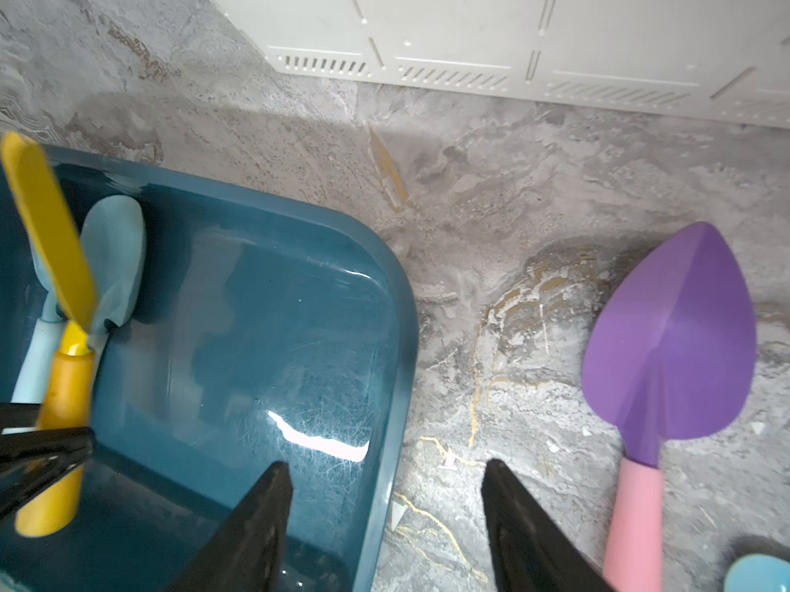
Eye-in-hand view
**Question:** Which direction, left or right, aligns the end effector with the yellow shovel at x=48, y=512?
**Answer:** Left

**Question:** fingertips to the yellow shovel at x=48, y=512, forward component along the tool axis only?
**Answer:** 4.7 cm

